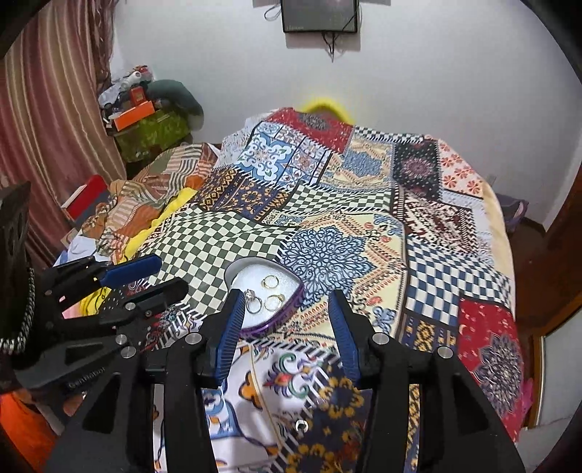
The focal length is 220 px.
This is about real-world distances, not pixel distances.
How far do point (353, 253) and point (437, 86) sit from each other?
1233mm

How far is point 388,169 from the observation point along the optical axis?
1.789ft

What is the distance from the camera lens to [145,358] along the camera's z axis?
0.218ft

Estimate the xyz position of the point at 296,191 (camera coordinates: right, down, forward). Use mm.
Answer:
(27, -104, 475)

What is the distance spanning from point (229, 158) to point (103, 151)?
1432 mm

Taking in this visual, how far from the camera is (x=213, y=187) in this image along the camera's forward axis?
19.58 inches

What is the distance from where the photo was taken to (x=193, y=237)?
34.4 cm

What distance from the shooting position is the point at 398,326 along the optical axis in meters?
0.20

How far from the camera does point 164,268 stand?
1.062 ft

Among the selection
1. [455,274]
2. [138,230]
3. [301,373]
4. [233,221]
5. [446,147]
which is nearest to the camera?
[301,373]

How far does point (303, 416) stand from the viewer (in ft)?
0.50

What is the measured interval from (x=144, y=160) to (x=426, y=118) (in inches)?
72.85

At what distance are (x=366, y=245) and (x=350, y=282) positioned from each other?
6.6 centimetres

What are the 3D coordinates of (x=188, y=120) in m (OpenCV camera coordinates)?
(-0.738, -0.939, 1.464)

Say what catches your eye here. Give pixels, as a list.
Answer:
- small silver ring [301, 424]

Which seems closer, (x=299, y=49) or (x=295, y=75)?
(x=299, y=49)

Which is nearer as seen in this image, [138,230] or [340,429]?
[340,429]

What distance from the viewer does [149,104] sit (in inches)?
40.52
